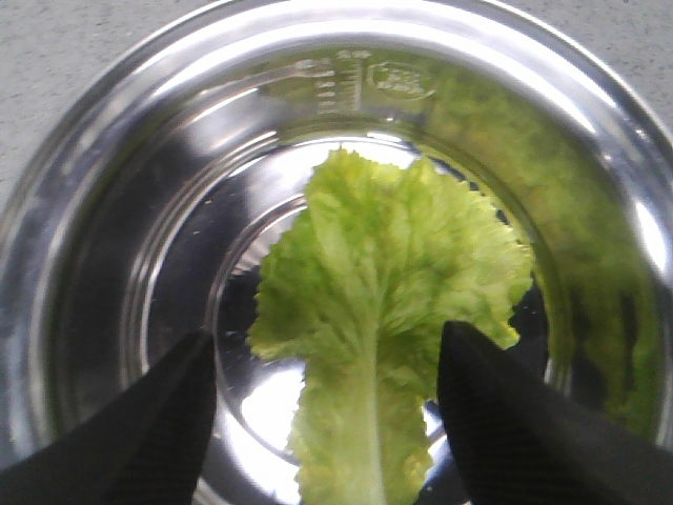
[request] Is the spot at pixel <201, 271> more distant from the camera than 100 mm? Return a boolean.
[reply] true
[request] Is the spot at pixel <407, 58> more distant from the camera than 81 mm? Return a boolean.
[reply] true
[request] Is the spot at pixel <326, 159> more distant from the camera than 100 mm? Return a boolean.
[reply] true
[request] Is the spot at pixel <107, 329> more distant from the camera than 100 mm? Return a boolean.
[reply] true
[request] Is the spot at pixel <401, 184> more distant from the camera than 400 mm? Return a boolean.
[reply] false
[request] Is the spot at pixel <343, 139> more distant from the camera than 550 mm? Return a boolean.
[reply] false
